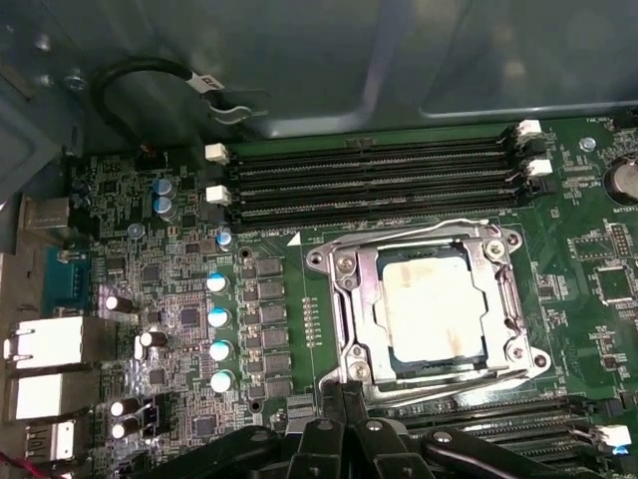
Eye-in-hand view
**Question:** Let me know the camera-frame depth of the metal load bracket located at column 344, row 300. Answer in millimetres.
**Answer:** 176mm.

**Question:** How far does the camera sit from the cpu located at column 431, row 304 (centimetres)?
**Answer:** 17.3cm.

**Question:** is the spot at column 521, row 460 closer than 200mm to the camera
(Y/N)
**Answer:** Y.

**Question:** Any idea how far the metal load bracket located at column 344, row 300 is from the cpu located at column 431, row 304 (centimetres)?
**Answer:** 3.8cm.

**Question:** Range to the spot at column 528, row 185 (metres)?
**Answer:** 0.183m.

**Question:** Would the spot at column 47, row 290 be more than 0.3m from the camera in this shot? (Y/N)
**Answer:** N.

